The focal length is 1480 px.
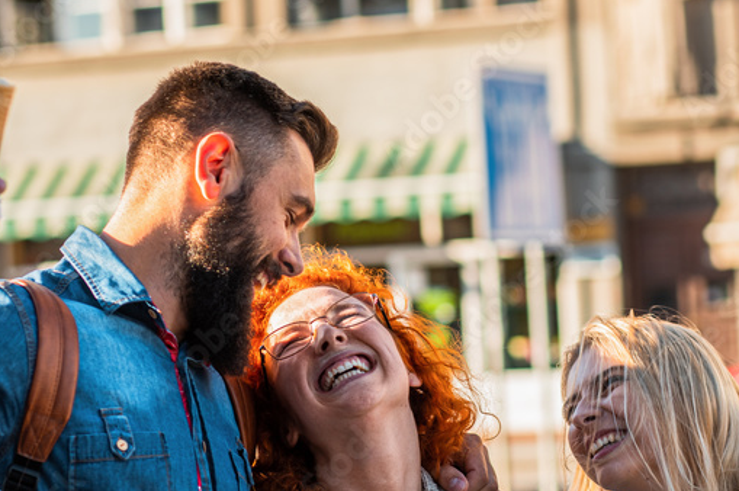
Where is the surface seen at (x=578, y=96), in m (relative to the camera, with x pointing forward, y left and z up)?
(18.20, -2.56, 1.82)

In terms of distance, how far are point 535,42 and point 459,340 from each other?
15363 millimetres

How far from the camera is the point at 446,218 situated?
18.5 m

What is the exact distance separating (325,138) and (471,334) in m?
15.7

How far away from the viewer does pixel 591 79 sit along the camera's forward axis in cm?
1821

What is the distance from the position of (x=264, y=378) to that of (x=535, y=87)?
320 inches

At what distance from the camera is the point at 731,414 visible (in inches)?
106

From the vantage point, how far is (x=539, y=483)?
13416 mm

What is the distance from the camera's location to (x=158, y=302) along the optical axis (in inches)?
93.8

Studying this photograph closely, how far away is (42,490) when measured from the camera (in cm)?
212

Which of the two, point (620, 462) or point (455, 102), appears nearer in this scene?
point (620, 462)

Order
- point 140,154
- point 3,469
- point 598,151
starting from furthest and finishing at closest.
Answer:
point 598,151 → point 140,154 → point 3,469

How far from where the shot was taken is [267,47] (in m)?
19.0

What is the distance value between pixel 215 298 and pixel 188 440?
0.80ft

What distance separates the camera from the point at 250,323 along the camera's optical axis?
2.45 metres

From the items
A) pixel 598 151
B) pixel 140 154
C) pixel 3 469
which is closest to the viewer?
pixel 3 469

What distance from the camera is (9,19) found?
2000 centimetres

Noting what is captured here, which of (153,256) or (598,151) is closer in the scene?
(153,256)

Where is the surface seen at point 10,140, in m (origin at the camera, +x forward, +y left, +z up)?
(19.66, 4.74, 1.39)

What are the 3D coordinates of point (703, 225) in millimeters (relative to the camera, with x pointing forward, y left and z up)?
(18141, -4086, 238)

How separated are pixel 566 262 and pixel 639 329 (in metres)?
15.4

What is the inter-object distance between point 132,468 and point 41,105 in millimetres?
17938

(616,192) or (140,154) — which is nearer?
(140,154)
